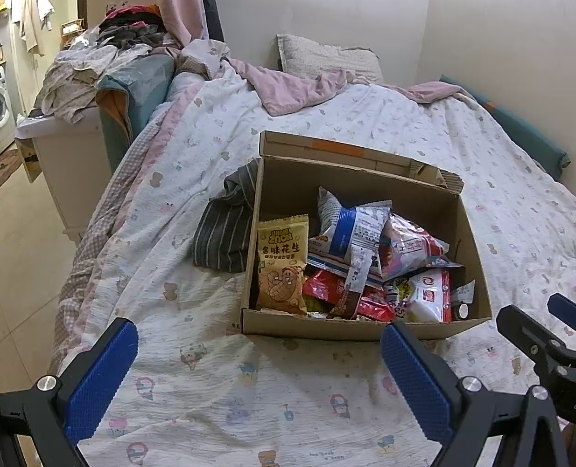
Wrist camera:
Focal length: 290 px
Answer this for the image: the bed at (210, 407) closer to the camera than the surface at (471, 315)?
Yes
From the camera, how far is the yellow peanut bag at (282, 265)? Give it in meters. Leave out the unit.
0.282
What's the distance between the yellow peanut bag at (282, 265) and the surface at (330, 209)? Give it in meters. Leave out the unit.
0.086
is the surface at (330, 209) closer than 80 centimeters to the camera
Yes
